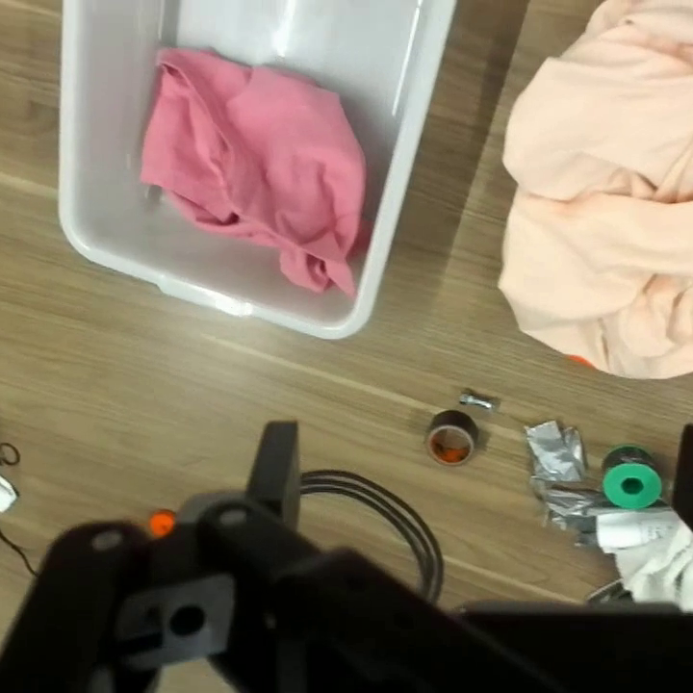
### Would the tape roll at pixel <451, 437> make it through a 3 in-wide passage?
yes

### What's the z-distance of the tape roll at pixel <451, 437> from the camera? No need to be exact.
27 in

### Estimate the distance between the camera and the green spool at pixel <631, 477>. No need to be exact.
25 in

